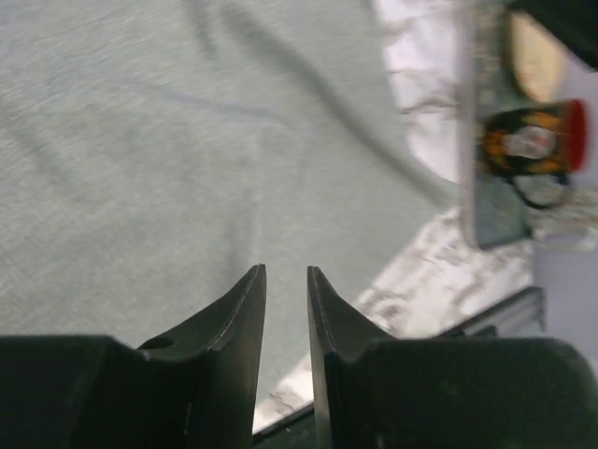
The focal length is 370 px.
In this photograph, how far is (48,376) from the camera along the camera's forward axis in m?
0.032

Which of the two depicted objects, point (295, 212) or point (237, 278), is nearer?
point (237, 278)

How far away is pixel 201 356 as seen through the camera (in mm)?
62

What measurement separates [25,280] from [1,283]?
0.012 metres

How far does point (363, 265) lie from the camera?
0.422 metres

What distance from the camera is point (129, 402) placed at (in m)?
0.040

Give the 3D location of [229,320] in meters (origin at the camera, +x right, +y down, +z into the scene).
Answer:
(-0.018, 0.023, 0.091)

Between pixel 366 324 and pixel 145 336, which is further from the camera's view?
pixel 145 336

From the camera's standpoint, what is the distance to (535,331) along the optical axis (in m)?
0.742

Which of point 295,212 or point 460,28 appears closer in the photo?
point 295,212

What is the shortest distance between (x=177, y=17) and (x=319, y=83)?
5.74 inches

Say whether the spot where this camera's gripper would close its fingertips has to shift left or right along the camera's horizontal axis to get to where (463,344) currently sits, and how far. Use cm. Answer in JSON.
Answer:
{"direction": "right", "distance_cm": 2.2}

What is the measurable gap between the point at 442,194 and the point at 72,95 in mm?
448

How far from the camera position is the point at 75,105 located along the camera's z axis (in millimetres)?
243

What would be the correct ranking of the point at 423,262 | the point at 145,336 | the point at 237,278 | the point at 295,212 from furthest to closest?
the point at 423,262
the point at 295,212
the point at 237,278
the point at 145,336

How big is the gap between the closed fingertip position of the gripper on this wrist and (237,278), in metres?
0.185

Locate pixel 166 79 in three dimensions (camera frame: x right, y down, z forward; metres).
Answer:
(-0.104, -0.115, 0.279)

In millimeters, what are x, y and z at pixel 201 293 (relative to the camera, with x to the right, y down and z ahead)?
(-83, 53, 304)

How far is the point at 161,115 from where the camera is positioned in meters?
0.278

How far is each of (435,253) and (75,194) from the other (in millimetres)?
437

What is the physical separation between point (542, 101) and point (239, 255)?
63.6cm

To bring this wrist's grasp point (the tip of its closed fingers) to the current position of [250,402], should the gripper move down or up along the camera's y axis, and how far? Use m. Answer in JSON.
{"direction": "down", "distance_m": 0.033}

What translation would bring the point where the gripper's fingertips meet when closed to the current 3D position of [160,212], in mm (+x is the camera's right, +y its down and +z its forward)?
(-102, -31, 131)

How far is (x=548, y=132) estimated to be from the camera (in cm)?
48.8

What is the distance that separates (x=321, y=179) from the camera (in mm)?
379

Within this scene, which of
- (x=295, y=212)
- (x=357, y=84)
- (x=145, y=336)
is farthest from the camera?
(x=357, y=84)
